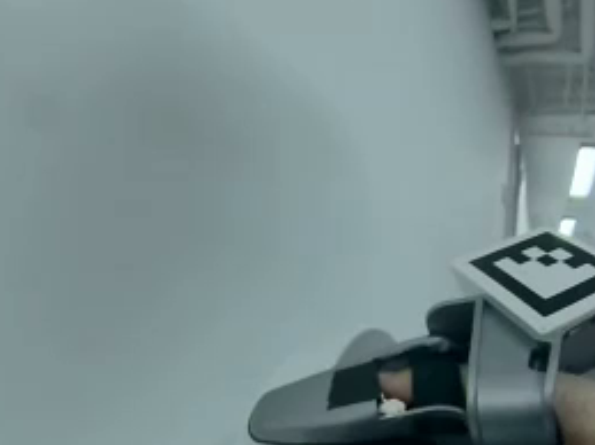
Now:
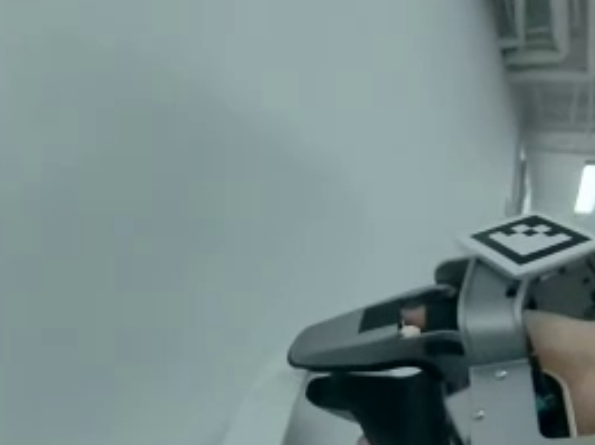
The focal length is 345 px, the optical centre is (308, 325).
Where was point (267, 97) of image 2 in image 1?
[258, 70]
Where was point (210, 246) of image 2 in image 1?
[199, 239]
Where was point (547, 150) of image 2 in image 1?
[542, 133]
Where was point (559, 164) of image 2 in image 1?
[554, 147]
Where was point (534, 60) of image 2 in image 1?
[526, 42]
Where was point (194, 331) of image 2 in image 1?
[185, 337]
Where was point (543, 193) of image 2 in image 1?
[538, 178]
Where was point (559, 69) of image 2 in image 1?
[552, 51]
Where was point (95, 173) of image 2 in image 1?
[58, 156]
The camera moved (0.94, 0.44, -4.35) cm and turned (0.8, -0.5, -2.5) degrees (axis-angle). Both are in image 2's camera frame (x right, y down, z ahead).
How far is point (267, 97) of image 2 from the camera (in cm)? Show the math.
Same point in image 1: (258, 70)
Lens distortion: too large to triangulate
Depth ≈ 33.9 cm
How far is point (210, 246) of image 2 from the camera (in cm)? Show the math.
Same point in image 1: (199, 239)
Lens distortion: small
Without the rotation = (199, 239) rotated by (-0.8, 0.5, 2.5) degrees = (206, 240)
Parallax in y = 240 − 246 = -6 px, too small to triangulate
Depth ≈ 32.4 cm
